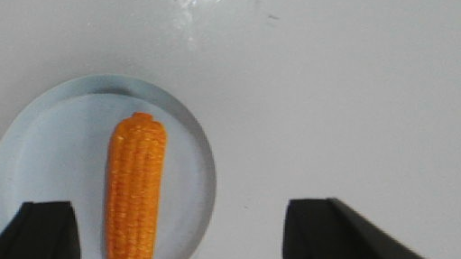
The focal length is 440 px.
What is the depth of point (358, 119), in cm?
39.9
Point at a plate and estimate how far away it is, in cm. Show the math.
Location: (51, 152)
Endpoints: (21, 111), (190, 255)
Size in pixels = √((190 - 21)² + (255 - 111)²) = 222 px
Actual size ≈ 18.6 cm
Distance = focal length × actual size / size in pixels = 440 × 18.6 / 222 = 36.9 cm
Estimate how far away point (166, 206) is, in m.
0.375
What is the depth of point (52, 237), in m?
0.095
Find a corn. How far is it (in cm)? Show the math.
Location: (140, 137)
Endpoints: (107, 199), (158, 205)
Size in pixels = √((158 - 107)² + (205 - 199)²) = 51 px
Actual size ≈ 4.0 cm
Distance = focal length × actual size / size in pixels = 440 × 4.0 / 51 = 34.5 cm
